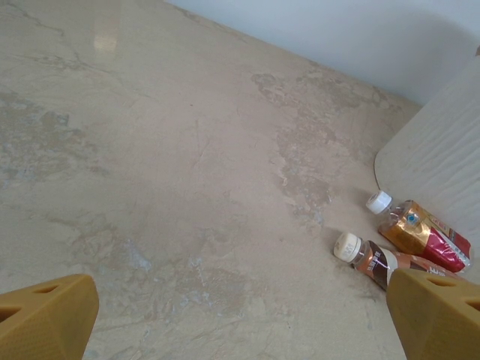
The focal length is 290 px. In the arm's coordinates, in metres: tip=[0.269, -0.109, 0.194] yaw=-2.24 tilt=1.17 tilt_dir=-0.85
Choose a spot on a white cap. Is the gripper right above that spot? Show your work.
White cap: pixel (380, 200)
Where the gripper would land: (146, 357)
Gap right in the image ~ 0.258 m
Gap up in the image ~ 0.188 m
Image right, in the arm's axes = (cos(yaw), sin(yaw)) = (cos(-2.24), sin(-2.24)) = (-0.620, -0.784)
Image up, in the arm's axes = (-sin(yaw), cos(yaw)) = (0.784, -0.620)
Move = gap right * image right + gap up * image up = 0.258 * (-0.620, -0.784) + 0.188 * (0.784, -0.620) = (-0.013, -0.319) m
New position = tip + move = (0.269, -0.109) + (-0.013, -0.319) = (0.256, -0.428) m
Length of the move = sqrt((-0.013)**2 + (-0.319)**2) = 0.319 m
Lined up (within 0.02 m)? 0.319 >= 0.02, so no
